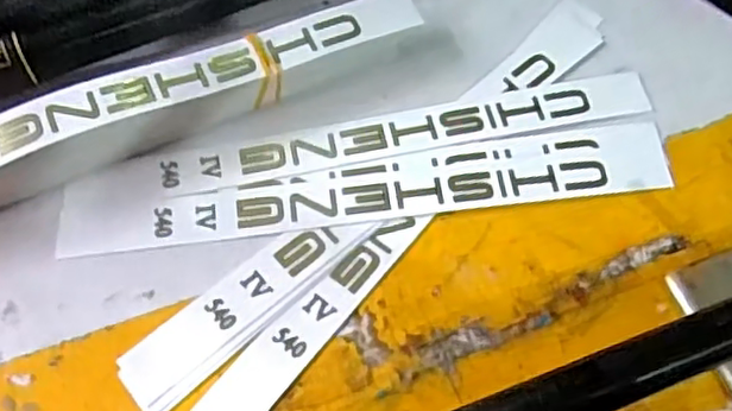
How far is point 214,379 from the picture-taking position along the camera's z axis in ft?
0.808

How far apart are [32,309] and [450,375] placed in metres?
0.147

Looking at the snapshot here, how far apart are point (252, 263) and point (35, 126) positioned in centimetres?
9.1

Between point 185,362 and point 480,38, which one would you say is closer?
point 185,362

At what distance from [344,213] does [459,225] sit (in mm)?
43

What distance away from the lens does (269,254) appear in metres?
0.266

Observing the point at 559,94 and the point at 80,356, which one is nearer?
the point at 80,356

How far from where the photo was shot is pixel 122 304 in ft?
0.847

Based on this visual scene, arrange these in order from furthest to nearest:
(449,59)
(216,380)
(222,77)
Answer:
(449,59) → (222,77) → (216,380)

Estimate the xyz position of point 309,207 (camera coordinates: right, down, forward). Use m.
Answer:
(-0.021, 0.001, 0.274)

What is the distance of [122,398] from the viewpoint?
0.797ft

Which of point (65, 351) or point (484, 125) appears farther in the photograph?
point (484, 125)

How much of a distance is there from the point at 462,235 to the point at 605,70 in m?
0.098

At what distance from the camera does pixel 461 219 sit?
0.274 m

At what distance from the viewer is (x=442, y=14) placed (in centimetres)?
31.7

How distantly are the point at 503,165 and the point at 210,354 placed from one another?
128 mm

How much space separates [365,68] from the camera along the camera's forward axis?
11.94 inches

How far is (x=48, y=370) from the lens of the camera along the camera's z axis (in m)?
0.246

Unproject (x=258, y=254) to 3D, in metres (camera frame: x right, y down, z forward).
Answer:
(-0.039, 0.018, 0.266)

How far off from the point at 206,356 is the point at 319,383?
39mm

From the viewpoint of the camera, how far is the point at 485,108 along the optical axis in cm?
29.4

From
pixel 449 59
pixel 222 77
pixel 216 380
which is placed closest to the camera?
pixel 216 380

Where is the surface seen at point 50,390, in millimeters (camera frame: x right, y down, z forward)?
(-104, 61, 244)
